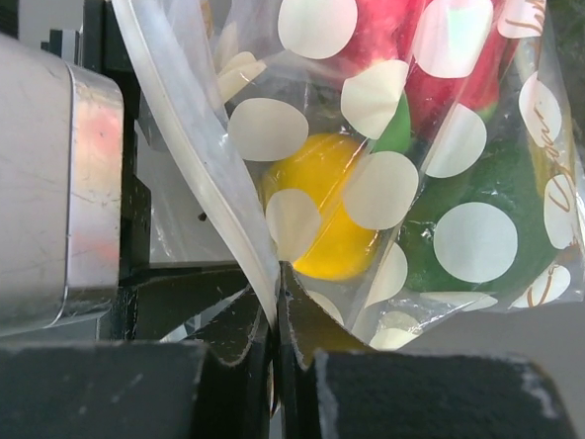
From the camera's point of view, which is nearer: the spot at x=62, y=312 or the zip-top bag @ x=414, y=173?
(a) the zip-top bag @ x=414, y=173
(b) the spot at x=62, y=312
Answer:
b
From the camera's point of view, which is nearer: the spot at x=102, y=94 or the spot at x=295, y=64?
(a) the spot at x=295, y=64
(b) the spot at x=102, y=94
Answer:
b
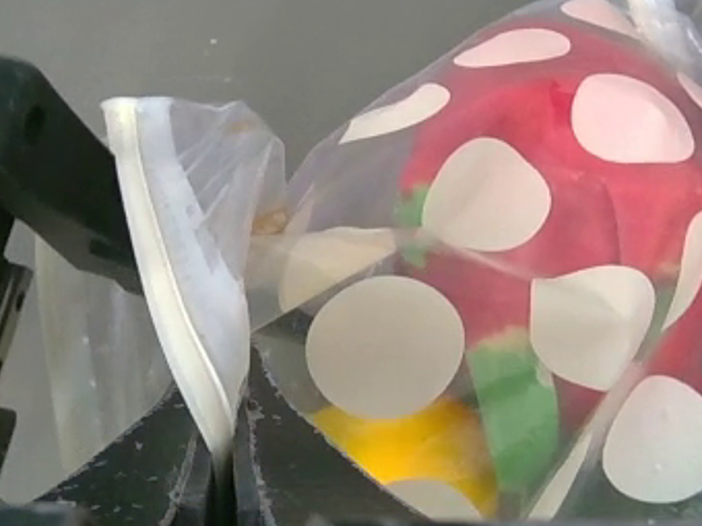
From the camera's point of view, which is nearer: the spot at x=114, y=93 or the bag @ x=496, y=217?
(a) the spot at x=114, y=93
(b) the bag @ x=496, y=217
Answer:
b
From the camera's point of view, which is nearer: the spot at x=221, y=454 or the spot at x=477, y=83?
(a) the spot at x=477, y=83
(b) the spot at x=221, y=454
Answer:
b
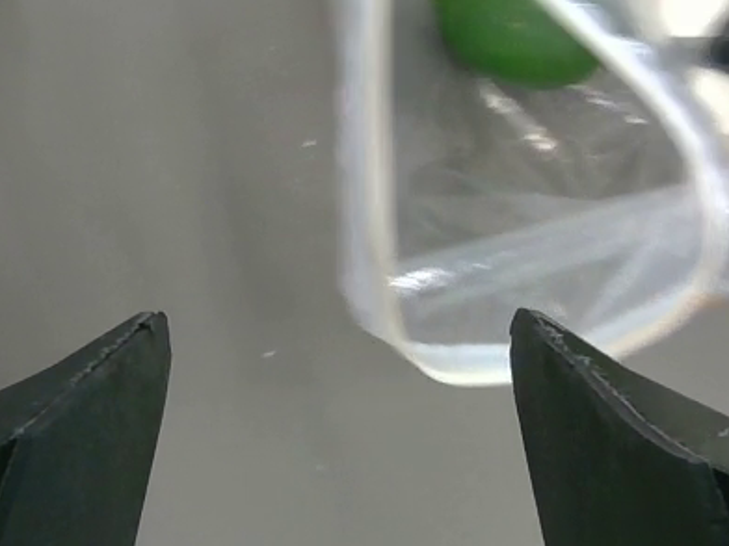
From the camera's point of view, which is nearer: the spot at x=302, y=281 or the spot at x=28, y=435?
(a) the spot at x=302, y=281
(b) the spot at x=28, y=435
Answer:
b
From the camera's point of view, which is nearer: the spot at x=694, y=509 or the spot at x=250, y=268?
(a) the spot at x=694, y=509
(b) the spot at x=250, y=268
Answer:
a
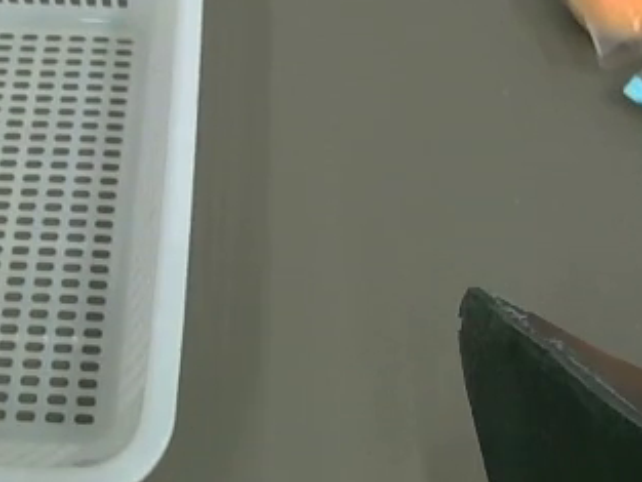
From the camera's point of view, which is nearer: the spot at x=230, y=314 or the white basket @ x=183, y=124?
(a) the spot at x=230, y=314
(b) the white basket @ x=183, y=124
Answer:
b
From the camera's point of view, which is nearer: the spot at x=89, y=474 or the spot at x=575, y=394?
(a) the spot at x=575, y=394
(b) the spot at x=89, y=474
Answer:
a
